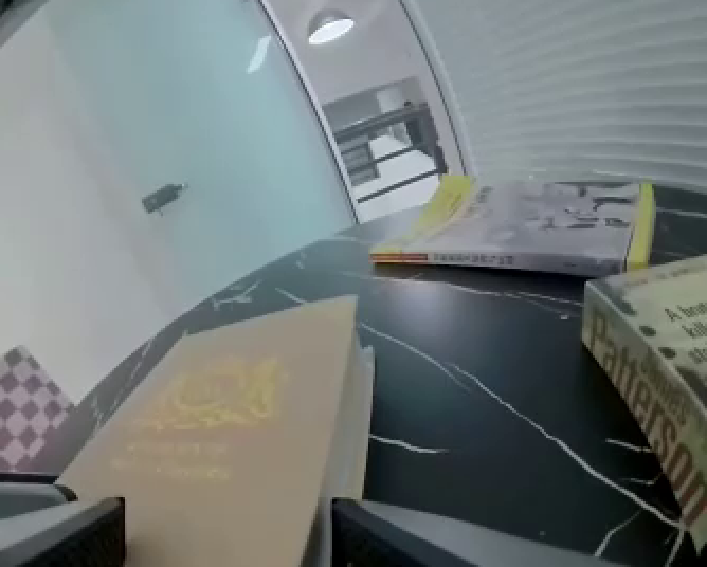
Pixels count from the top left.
The spot at (39, 225) or the spot at (274, 358): which one is nearer the camera? Answer in JSON. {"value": "spot at (274, 358)"}
Distance from the spot at (337, 305) to the spot at (39, 225) (inches)? A rough figure will do. Answer in JSON. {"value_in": 70}
Can you tell me which is farther away, the spot at (104, 261) or the spot at (246, 525)? Answer in JSON. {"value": "spot at (104, 261)"}
